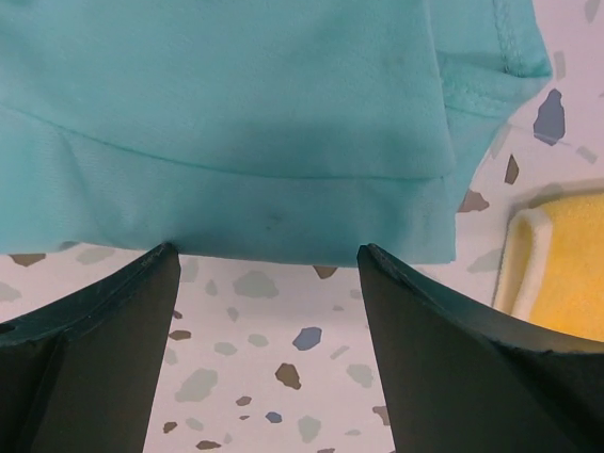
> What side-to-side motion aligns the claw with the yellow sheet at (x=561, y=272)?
right: 0.123 m
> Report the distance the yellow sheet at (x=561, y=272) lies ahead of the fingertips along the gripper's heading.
approximately 0.007 m
